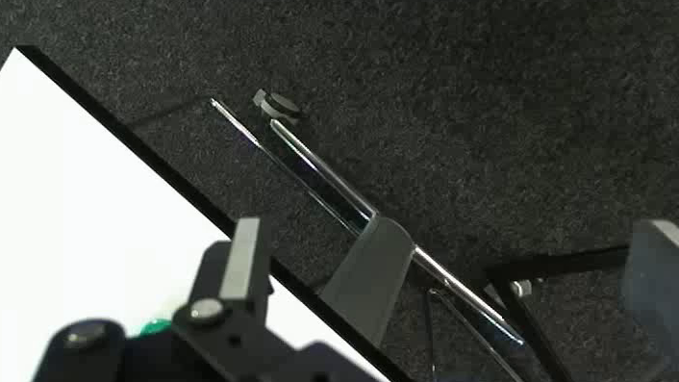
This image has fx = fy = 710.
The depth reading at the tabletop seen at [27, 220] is 0.551 m.
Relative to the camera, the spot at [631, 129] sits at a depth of 1.186 m.
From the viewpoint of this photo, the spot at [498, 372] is 1.311 m away.
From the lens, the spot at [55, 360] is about 0.102 m away.
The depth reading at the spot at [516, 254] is 1.271 m.
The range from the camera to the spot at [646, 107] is 1.174 m.
